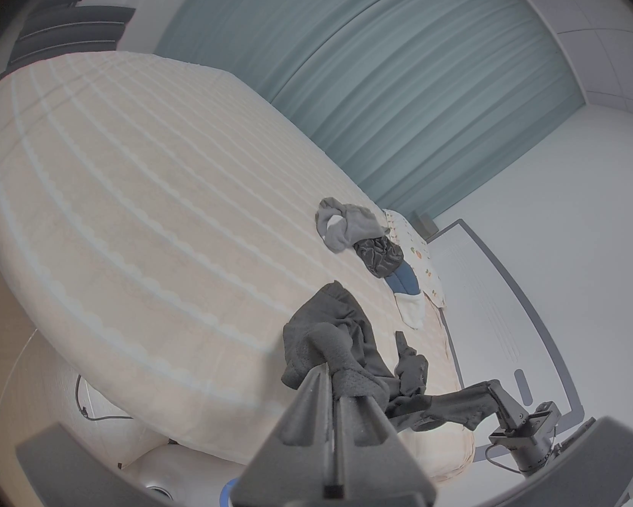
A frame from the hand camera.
How big is the depth gap between the spot at pixel (447, 236) and the spot at pixel (213, 288) in cm? Leave out the unit. 105
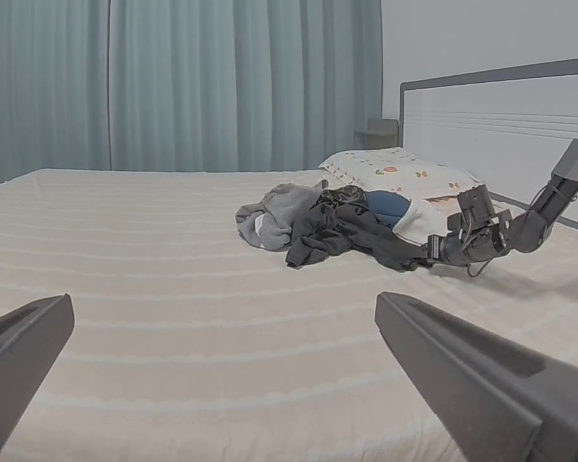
How big is the depth gap between the spot at pixel (183, 23) and the spot at pixel (505, 125) in cm? Leave out the unit. 55
